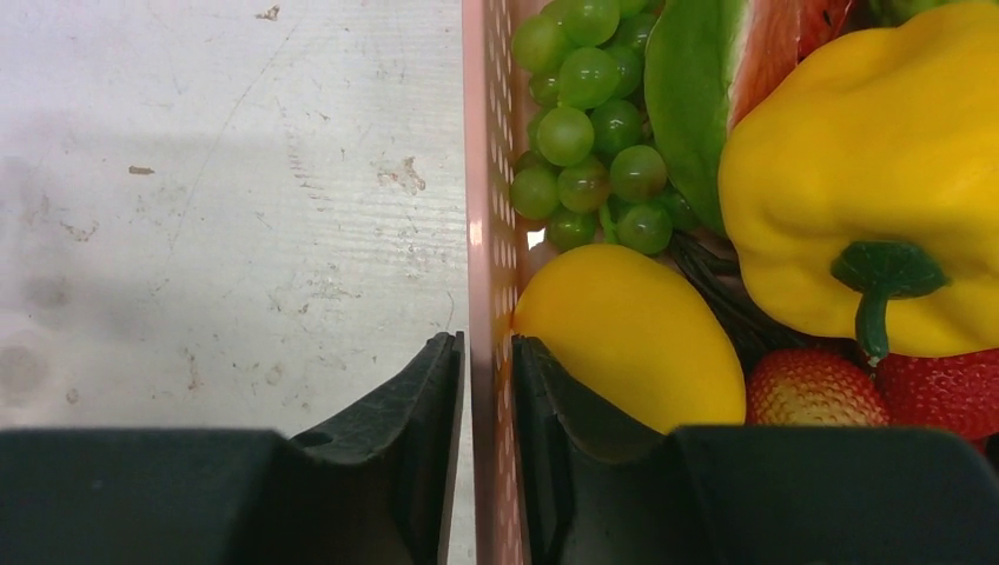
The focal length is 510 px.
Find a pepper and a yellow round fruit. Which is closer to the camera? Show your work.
Pepper: at (858, 173), depth: about 10.3 cm
Yellow round fruit: at (619, 317), depth: about 14.2 cm
Comparison: 10.3 < 14.2
Answer: pepper
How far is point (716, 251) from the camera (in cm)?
17.8
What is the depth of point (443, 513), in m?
0.125
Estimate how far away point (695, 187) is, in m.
0.159
